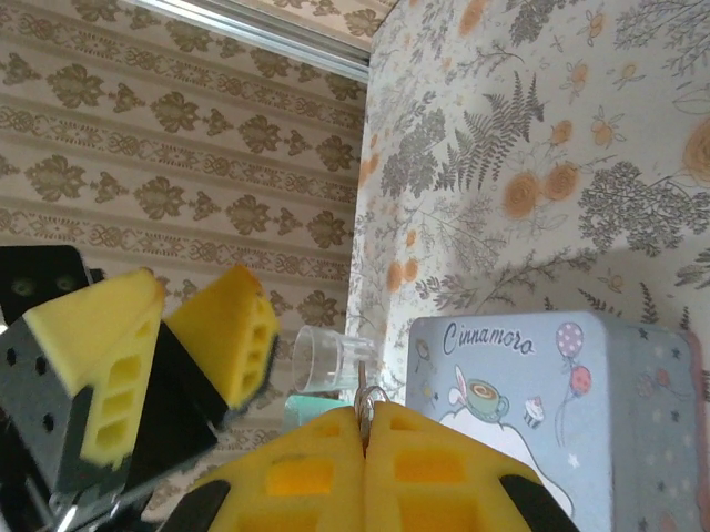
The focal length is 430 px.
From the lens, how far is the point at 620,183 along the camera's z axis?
0.28 meters

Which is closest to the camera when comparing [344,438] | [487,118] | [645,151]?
[344,438]

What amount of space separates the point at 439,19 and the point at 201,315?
1.641 ft

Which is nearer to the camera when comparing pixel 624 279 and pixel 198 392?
pixel 198 392

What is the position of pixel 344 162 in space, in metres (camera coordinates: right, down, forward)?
(-0.025, -0.188, 0.791)

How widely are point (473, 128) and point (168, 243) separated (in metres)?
0.47

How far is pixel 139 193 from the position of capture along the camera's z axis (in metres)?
0.65

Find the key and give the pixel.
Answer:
(363,388)

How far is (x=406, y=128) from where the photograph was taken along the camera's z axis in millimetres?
573

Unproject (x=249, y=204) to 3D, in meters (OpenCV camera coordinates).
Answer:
(-0.179, -0.101, 0.712)

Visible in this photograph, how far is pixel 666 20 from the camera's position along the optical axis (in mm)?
267

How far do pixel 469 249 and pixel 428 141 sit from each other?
169 mm

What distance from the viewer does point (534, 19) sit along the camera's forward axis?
37.6 cm

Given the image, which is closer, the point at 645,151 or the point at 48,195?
the point at 645,151

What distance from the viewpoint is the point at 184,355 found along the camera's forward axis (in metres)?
0.21

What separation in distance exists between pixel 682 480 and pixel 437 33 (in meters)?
0.51

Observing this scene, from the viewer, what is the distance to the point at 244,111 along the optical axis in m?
0.72

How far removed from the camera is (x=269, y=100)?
29.33 inches
